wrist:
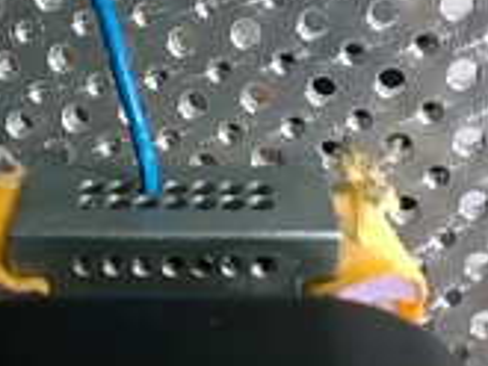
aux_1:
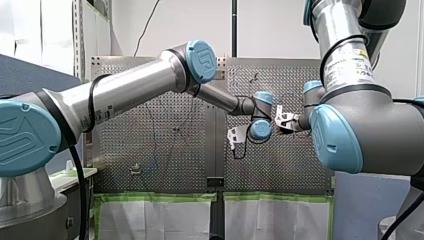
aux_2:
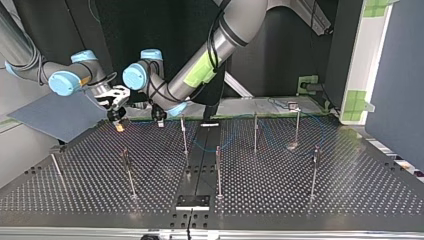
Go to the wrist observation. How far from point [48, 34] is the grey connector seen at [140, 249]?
about 17.8 centimetres

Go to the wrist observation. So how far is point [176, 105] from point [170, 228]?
about 16.6 centimetres

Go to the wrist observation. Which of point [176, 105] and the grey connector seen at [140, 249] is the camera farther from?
point [176, 105]

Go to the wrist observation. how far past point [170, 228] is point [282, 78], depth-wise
about 15.4 centimetres

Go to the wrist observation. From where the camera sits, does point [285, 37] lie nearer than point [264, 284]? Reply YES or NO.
NO

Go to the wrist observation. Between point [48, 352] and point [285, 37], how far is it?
about 19.5 centimetres

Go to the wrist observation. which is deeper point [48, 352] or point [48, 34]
point [48, 34]

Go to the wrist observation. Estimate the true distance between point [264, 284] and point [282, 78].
about 15.7 centimetres

